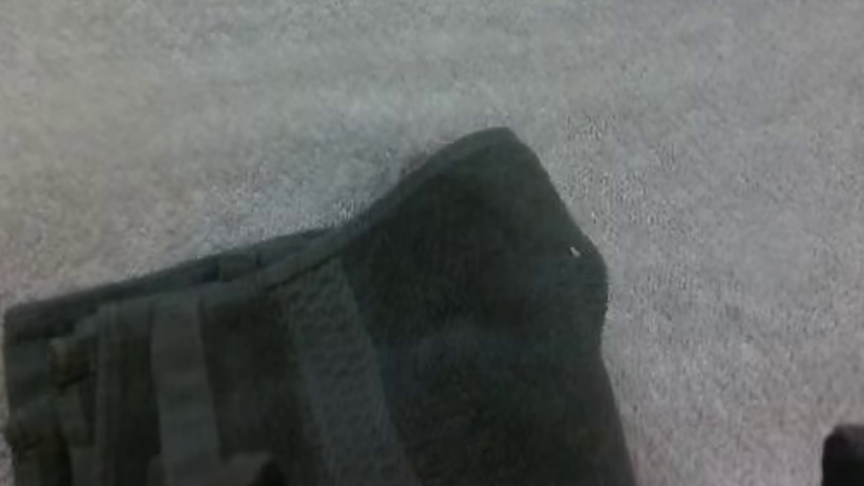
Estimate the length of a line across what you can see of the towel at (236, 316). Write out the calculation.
Physical span ≈ 21.9 cm
Opposite edges: (6, 316), (605, 316)
Apparent span = 605 - 6 = 599 px
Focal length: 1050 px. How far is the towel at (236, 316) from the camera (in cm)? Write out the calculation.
Distance from the camera = focal length · physical span / apparent span = 1050 · 21.9 / 599 = 38.4 cm
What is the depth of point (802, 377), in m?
0.396
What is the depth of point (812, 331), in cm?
40.3
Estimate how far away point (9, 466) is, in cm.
37.3
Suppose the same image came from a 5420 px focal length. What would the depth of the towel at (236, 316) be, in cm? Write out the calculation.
Distance from the camera = focal length · physical span / apparent span = 5420 · 21.9 / 599 = 198.2 cm
